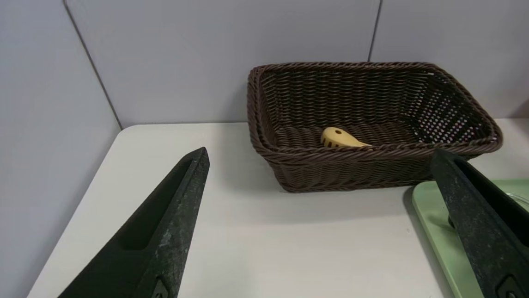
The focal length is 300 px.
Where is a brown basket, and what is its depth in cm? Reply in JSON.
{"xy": [369, 106], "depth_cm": 48.6}
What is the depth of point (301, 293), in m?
0.307
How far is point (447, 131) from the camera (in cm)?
42.7
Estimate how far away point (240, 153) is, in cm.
45.6
